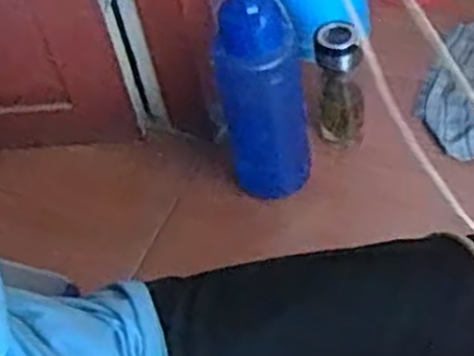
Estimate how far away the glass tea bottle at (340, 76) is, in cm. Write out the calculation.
Edge pixels: (336, 22), (343, 145)
True size ~ 17.0 cm
Size in pixels = sqrt((343 - 336)**2 + (145 - 22)**2) = 123 px
Focal length ~ 810 px
Depth = focal length * true size / size in pixels = 810 * 17.0 / 123 = 112.0 cm
